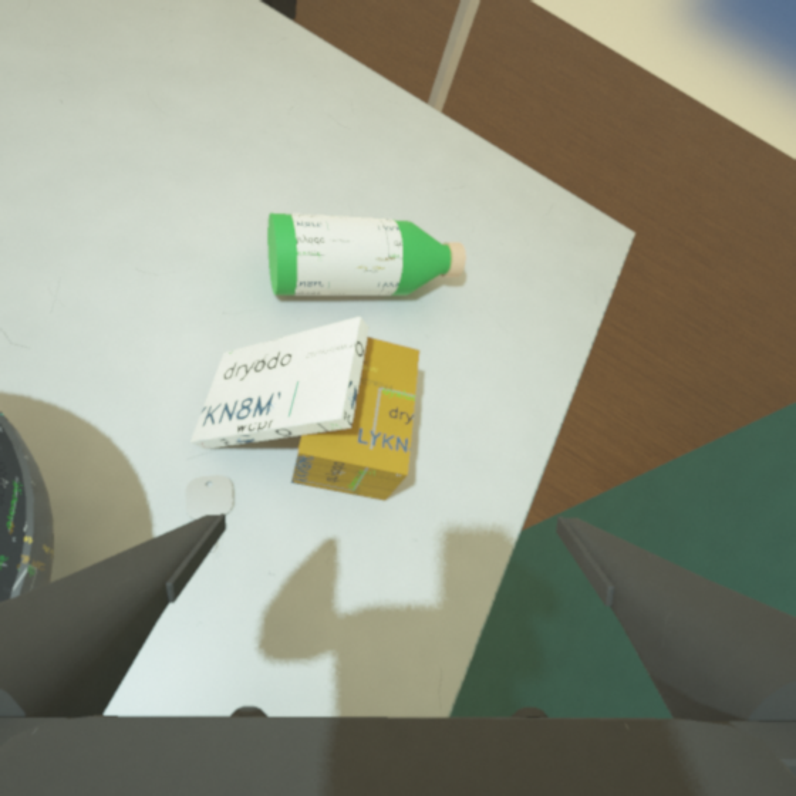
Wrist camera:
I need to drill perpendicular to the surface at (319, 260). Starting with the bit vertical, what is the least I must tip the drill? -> 51 deg
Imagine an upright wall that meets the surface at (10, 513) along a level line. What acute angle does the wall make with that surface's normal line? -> 51 deg
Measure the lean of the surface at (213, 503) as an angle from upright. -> 90 deg
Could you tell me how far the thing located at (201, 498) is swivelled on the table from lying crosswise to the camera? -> 78 deg
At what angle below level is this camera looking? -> 57 deg
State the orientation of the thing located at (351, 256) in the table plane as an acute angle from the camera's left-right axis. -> 14 deg
